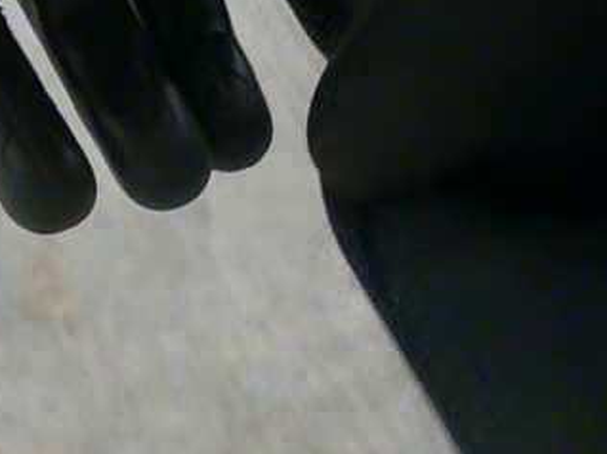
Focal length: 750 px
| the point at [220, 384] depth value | 0.484 m |
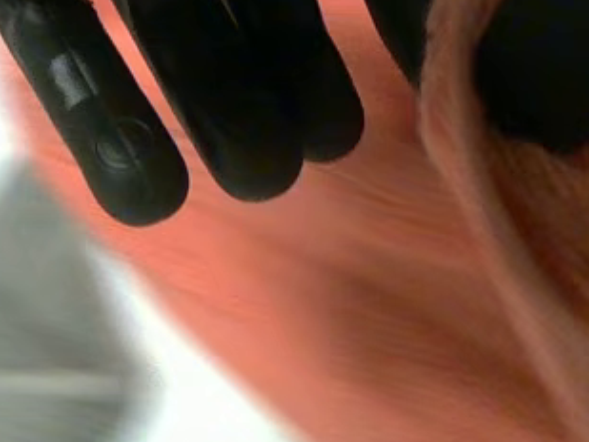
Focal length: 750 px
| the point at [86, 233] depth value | 0.325 m |
